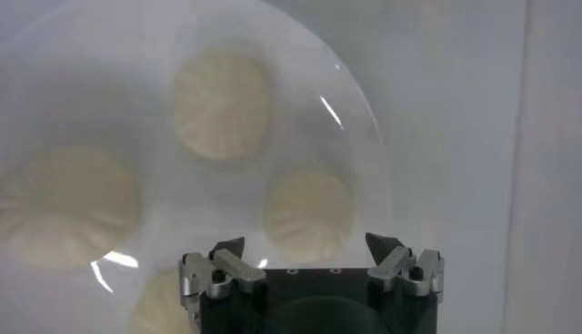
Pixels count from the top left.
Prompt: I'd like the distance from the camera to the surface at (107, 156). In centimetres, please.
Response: 21.8

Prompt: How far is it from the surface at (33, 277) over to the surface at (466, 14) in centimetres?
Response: 45.7

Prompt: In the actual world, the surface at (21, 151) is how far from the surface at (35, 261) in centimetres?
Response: 7.7

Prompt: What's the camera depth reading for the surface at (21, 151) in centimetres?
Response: 20.0

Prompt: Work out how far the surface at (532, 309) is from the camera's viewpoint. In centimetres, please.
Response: 35.7

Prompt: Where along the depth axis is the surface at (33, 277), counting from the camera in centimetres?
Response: 20.4

